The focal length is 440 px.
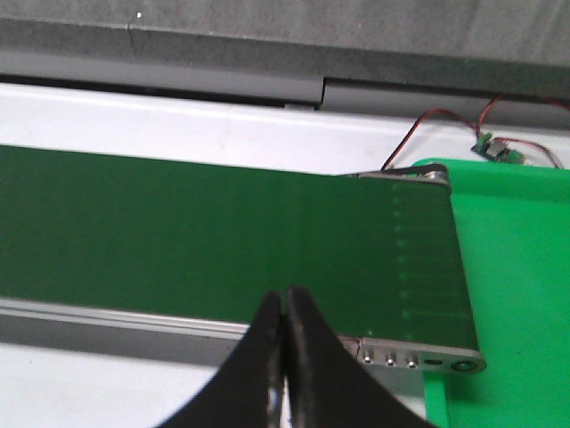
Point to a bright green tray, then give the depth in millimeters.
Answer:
[516,286], 395 millimeters

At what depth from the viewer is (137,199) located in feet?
1.203

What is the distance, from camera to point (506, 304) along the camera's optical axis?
15.02 inches

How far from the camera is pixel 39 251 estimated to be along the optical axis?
0.329m

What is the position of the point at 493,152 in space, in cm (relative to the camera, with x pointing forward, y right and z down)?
(50.9, 24.4, -5.9)

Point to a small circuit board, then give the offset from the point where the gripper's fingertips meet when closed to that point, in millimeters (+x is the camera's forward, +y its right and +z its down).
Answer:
[493,149], offset (394, 242, -95)

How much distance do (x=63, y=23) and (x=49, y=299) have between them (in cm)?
35.0

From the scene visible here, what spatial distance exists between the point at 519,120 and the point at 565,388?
0.336m

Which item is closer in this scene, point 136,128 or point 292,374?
point 292,374

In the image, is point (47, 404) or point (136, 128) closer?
point (47, 404)

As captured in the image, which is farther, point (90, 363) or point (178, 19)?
point (178, 19)

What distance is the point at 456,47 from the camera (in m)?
0.490

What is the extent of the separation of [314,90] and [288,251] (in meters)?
0.291

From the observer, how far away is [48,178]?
37.9 cm

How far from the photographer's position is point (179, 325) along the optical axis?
298 millimetres

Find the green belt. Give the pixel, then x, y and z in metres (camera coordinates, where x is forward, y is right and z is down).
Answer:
(223, 240), at (0.340, -0.045, 0.028)

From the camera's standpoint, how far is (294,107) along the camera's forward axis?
1.885ft

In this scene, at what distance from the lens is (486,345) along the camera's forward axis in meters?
0.356

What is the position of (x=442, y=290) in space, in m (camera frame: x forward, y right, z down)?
(0.314, 0.114, 0.062)

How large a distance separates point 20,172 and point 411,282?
33.6cm
